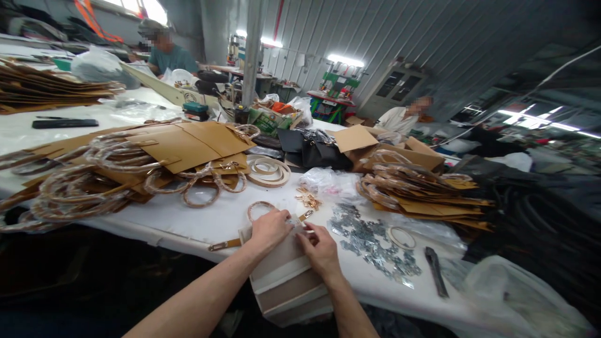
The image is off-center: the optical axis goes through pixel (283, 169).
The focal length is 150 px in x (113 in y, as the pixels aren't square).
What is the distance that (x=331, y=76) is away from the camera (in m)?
3.038

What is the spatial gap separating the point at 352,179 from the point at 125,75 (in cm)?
173.9

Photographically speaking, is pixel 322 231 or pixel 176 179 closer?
pixel 322 231

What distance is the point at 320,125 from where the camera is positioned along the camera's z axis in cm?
148.2

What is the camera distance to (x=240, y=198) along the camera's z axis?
0.499 meters

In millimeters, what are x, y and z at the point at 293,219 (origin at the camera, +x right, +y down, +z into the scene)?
(31, 199, 446)

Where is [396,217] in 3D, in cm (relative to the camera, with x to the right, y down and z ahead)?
(42.3, 23.6, 55.2)

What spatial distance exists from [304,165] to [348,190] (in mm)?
238

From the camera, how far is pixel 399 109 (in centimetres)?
203.2

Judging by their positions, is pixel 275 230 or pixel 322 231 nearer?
pixel 275 230

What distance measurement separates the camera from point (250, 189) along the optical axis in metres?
0.536

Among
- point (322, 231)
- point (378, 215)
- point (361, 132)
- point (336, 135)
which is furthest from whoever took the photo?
point (336, 135)

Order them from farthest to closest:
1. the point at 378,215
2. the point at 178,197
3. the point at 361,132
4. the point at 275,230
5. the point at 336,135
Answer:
the point at 336,135
the point at 361,132
the point at 378,215
the point at 178,197
the point at 275,230

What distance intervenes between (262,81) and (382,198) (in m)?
4.731

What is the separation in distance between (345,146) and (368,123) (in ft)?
10.538

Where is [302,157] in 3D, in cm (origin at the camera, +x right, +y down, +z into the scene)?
(9.2, -7.7, 69.9)

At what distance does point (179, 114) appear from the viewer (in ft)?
2.955

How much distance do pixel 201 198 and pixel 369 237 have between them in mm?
561

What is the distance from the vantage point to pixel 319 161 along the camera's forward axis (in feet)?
2.087

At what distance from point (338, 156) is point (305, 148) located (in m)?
0.170

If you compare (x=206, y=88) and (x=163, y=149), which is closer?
(x=163, y=149)

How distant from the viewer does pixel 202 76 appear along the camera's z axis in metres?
0.825

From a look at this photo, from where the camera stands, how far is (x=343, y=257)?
0.414 meters
